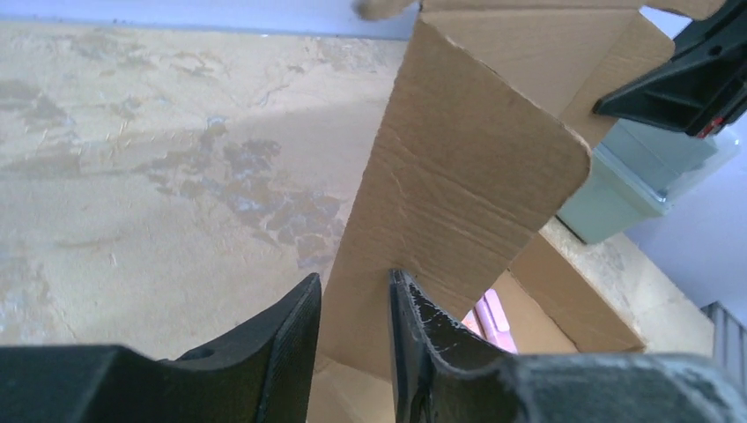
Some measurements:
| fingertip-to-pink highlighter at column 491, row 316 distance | 22.3 cm |
